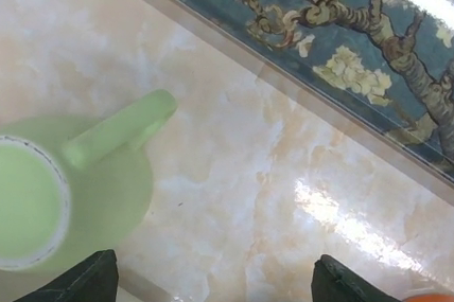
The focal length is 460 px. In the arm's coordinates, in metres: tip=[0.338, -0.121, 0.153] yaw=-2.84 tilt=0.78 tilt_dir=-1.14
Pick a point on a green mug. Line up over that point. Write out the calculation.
Green mug: at (48, 185)
Spot straight below the gripper: (238, 218)
Error right in the image ≈ -0.071 m
Error up in the image ≈ 0.025 m
Image right, in the arm's axes = (cos(yaw), sin(yaw)) = (cos(-2.84), sin(-2.84)) = (-0.955, -0.297)
Image up, in the arm's axes = (-sin(yaw), cos(yaw)) = (0.297, -0.955)
Move = error right × image right + error up × image up = -0.071 × (-0.955, -0.297) + 0.025 × (0.297, -0.955) = (0.075, -0.003) m
New position = tip + move = (0.338, -0.121) + (0.075, -0.003) = (0.413, -0.124) m
Distance to move = √(0.075² + (-0.003)²) = 0.075 m
Lined up to begin with (within 0.02 m)? 0.075 ≥ 0.02, so no
